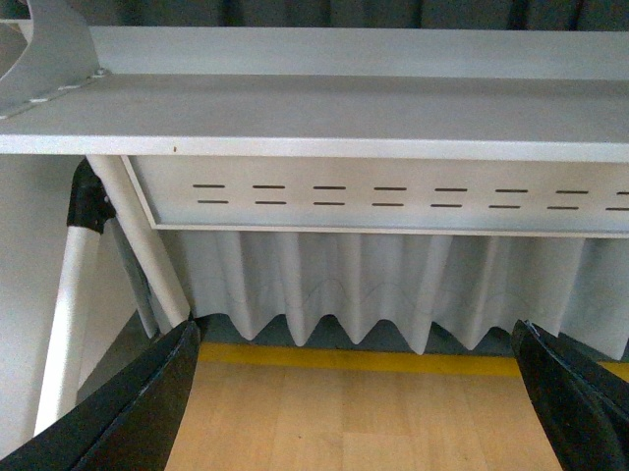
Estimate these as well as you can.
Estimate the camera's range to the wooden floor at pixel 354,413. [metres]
The camera is 0.714 m from the wooden floor at pixel 354,413.
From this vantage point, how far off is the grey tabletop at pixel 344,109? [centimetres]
44.8 cm, roughly.
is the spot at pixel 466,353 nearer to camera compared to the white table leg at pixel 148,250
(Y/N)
N.
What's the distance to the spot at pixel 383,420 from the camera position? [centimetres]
70.0 cm.
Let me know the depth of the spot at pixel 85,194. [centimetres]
I'd estimate 50.9 cm.
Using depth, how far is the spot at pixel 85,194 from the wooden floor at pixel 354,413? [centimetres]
I get 56.8 cm.
